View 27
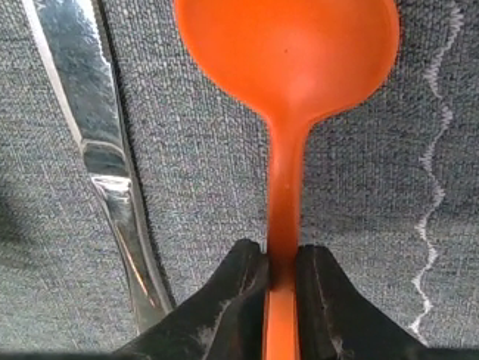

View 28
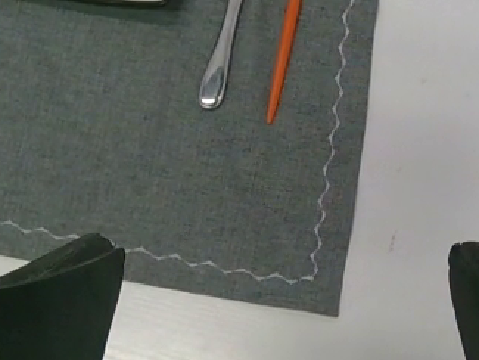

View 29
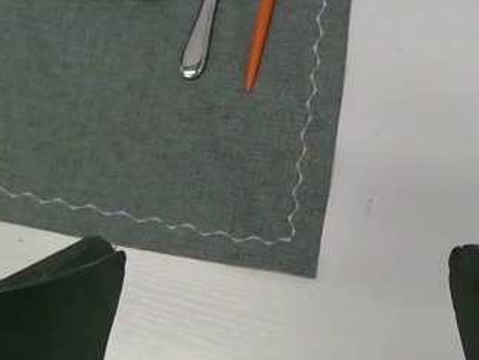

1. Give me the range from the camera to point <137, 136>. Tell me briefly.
About 41.2 cm from the camera.
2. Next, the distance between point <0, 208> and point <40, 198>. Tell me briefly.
roughly 2.8 cm
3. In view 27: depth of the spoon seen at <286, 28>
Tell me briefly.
I'd estimate 10.9 cm.
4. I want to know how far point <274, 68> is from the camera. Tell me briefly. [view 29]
About 41.2 cm.
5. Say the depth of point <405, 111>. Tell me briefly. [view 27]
Approximately 12.6 cm.
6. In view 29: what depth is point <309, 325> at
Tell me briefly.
Close to 37.6 cm.
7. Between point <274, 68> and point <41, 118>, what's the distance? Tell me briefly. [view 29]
Just about 16.9 cm.
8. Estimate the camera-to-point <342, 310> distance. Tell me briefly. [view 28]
37.9 cm or so.
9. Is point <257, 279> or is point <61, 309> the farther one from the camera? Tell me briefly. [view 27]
It would be point <61, 309>.
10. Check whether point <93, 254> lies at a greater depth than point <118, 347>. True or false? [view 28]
false
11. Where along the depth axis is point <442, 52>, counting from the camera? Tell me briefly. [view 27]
Close to 11.4 cm.
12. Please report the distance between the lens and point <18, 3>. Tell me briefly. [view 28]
Around 42.1 cm.
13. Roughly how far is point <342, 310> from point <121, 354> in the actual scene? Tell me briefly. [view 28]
Somewhere around 14.7 cm.
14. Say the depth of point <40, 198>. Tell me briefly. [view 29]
Point <40, 198> sits about 41.1 cm away.
